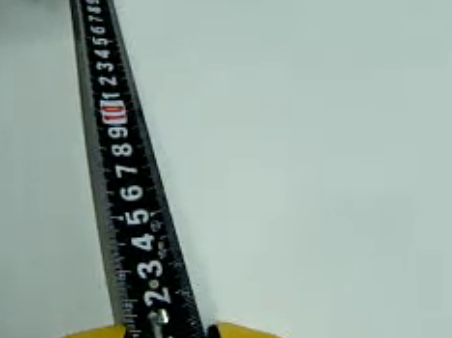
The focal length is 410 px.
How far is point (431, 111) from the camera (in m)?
0.189
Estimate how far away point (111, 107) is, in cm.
17.6
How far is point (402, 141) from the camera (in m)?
0.177
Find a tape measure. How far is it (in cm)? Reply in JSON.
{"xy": [143, 259], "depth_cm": 12.6}
